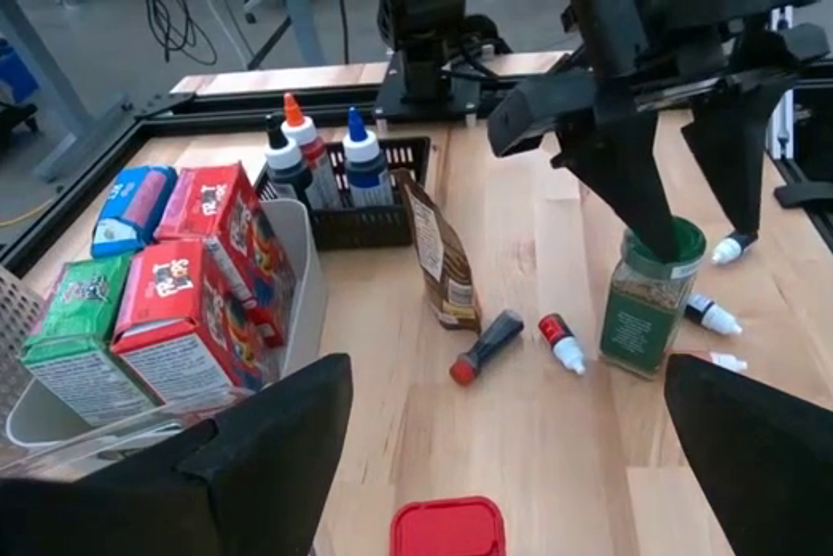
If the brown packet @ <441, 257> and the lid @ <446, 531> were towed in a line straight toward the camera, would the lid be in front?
Yes.
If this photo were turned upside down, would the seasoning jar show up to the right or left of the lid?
Left.
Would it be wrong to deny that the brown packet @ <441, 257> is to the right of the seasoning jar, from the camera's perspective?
No.
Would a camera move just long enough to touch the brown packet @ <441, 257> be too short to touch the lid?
No.
